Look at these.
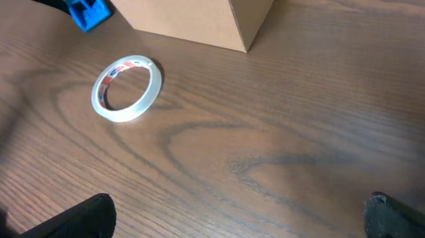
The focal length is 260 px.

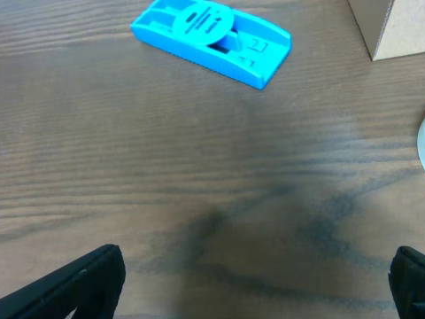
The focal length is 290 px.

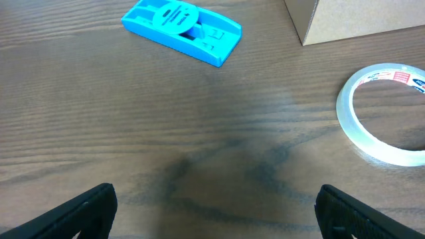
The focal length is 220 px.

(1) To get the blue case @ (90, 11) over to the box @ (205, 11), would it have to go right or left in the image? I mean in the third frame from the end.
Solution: right
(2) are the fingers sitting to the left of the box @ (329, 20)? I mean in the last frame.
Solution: yes
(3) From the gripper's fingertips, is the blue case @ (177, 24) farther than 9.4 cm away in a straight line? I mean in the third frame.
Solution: yes
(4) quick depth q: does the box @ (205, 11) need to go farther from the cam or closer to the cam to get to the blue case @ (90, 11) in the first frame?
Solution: farther
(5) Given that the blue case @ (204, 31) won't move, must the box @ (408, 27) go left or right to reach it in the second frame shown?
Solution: left
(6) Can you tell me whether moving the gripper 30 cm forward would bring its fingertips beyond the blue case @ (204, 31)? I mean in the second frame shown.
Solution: yes
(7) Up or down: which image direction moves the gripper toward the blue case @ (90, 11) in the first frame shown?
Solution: up
